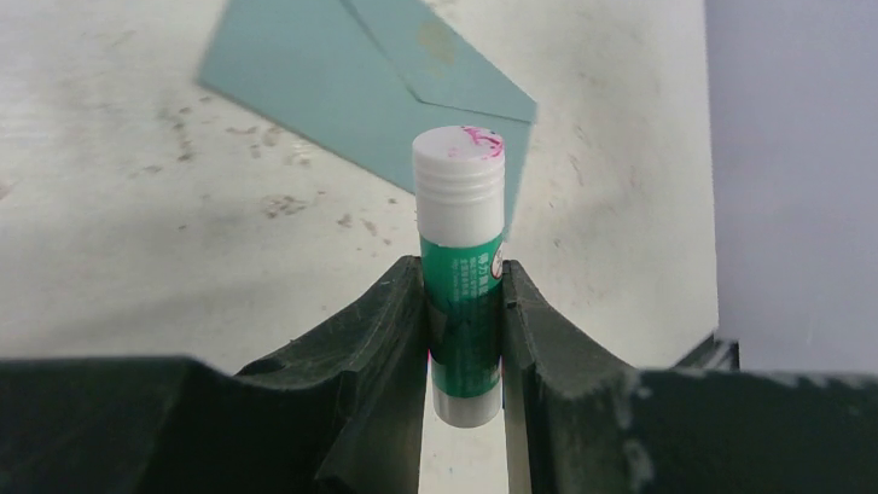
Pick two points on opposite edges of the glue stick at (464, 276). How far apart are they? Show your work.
Physical size ~ 1.8 cm
Endpoints: (423, 276), (500, 276)
Size in pixels = 500 - 423 = 77 px
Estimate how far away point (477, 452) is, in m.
0.345
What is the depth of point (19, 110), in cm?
17.3
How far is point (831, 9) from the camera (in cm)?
66.3
